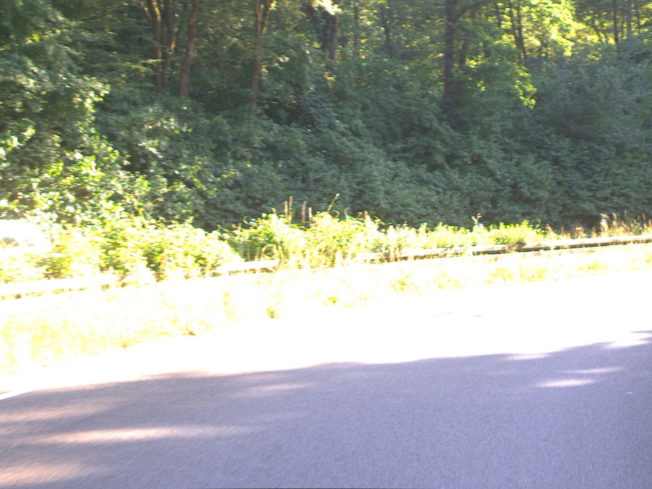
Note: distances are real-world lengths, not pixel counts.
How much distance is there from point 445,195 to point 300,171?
569 cm

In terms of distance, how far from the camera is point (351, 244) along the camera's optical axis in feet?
75.8

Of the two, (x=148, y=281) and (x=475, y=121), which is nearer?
(x=148, y=281)

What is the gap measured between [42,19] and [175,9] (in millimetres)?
8472

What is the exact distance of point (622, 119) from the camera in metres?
52.5

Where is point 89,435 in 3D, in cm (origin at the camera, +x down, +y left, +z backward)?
(128, 158, -935)

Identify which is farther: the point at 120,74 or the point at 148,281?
the point at 120,74

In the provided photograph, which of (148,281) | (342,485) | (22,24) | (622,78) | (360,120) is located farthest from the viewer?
(622,78)

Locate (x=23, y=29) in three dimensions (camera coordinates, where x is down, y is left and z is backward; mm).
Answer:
(-5265, 7453, -34234)

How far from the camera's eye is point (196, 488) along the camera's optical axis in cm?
777

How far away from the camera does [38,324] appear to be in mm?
13489

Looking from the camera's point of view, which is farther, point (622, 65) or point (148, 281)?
point (622, 65)

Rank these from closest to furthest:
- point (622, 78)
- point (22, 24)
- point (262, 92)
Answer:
point (22, 24) < point (262, 92) < point (622, 78)

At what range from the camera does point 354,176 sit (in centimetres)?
4243

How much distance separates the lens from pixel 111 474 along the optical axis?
7979 millimetres

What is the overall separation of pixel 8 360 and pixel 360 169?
32.7 m

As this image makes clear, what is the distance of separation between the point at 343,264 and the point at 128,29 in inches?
762

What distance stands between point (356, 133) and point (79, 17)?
11.3 metres

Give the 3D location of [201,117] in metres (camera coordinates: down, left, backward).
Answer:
(-3.83, 3.78, -42.24)

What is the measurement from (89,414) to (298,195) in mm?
30852

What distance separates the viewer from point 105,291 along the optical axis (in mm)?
15532

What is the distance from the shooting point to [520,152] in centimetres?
5226

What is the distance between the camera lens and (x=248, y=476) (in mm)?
8249
